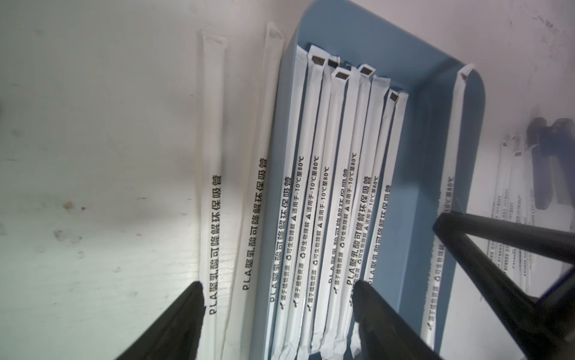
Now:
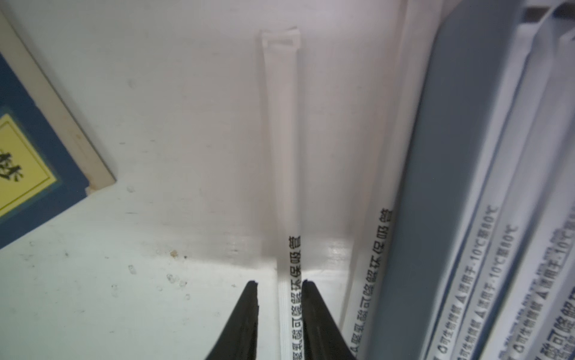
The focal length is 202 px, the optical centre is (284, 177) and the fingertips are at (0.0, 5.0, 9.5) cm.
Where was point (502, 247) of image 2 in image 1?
[324, 180]
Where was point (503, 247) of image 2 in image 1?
[324, 180]
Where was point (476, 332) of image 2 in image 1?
[319, 238]
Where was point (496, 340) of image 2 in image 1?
[329, 241]
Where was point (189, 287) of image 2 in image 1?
[83, 243]
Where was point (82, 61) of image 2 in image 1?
out of view
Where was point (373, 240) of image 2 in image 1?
[256, 181]
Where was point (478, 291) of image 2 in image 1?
[316, 210]
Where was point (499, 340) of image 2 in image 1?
[331, 241]
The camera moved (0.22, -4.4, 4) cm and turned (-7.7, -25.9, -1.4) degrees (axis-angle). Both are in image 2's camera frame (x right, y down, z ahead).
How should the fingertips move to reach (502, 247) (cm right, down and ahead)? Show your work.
Same point in image 1: (324, 180)
Lens distortion: small
With the camera's turn undone = (324, 180) rotated by (7.7, 25.9, 1.4) degrees = (438, 152)
Parallax in y = 152 − 247 = -95 px
Pixels from centre = 152 − 177 = -25 px
Depth = (focal length × move down − pixels from centre × move ahead) / parallax = (202 × (-4.4) − (-25) × 4) / (-95) = (-888.8 − (-100)) / (-95) = -788.8 / (-95) = 8.3 cm
Right of the camera ≈ 9.0 cm
Down from the camera ≈ 2.7 cm
Offset = (right, down, depth) − fingertips = (9.0, 2.7, 8.3) − (0.0, 5.0, 9.5) = (9.0, -2.3, -1.2) cm
If I closed now, would that point be between the fingertips? no
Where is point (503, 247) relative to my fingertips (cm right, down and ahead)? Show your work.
Same point in image 1: (324, 180)
Lens distortion: small
With the camera's turn undone = (324, 180) rotated by (7.7, 25.9, 1.4) degrees = (438, 152)
Parallax in y = 152 − 247 = -95 px
Pixels from centre = 152 − 177 = -25 px
Depth = (focal length × move down − pixels from centre × move ahead) / parallax = (202 × (-4.4) − (-25) × 4) / (-95) = (-888.8 − (-100)) / (-95) = -788.8 / (-95) = 8.3 cm
Right of the camera ≈ 9.1 cm
Down from the camera ≈ 2.7 cm
Offset = (right, down, depth) − fingertips = (9.1, 2.7, 8.3) − (0.0, 5.0, 9.5) = (9.1, -2.3, -1.2) cm
If I closed now, would that point be between the fingertips? no
